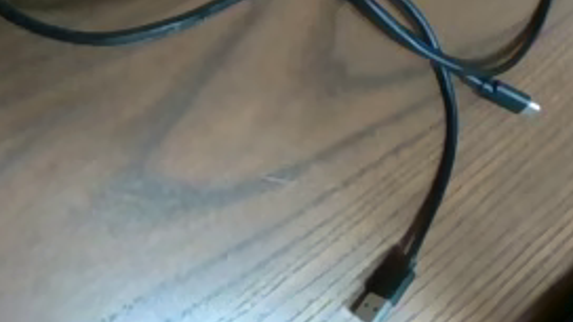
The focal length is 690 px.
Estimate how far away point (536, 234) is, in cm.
34.8
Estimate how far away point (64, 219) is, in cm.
25.3
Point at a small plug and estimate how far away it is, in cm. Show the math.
Pixel: (388, 283)
Opposite edges: (360, 319), (406, 258)
Apparent span = sqrt((406 - 360)**2 + (319 - 258)**2) = 76 px
Physical span ~ 3.4 cm
Distance = focal length * physical span / apparent span = 690 * 3.4 / 76 = 30.9 cm
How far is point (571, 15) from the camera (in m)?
0.37
